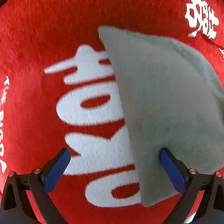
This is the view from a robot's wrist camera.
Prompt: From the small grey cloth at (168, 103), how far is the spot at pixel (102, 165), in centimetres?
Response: approx. 12.0 cm

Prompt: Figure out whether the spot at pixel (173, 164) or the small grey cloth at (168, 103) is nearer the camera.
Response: the spot at pixel (173, 164)

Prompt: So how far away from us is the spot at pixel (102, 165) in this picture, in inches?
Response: approx. 5.1 in

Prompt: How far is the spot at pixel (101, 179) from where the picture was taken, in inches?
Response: approx. 4.8 in

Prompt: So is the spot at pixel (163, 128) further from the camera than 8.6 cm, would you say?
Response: yes

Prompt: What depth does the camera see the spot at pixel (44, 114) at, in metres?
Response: approx. 0.154 m

